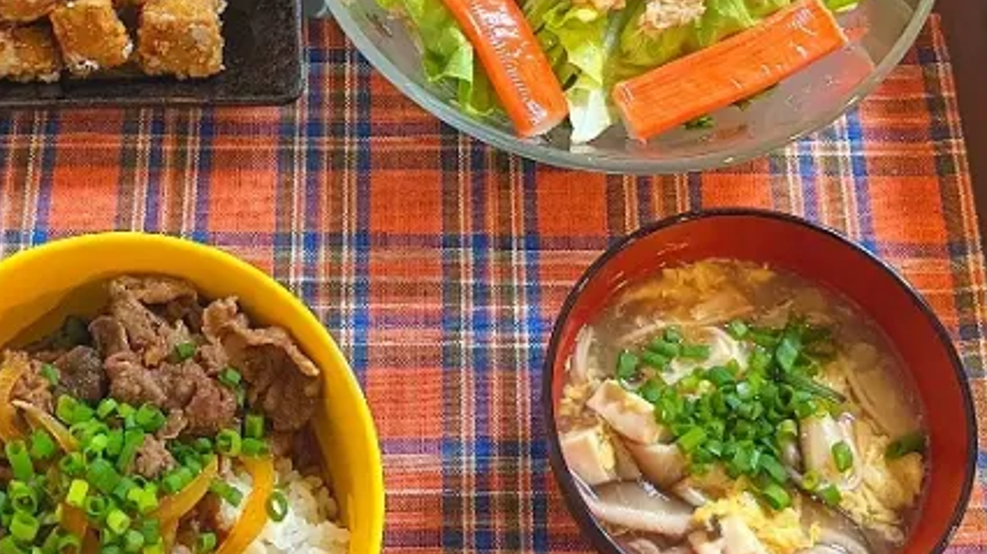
* **the red lacquer soup bowl at pixel <835, 281> camera depth (centimetres):** 54.5
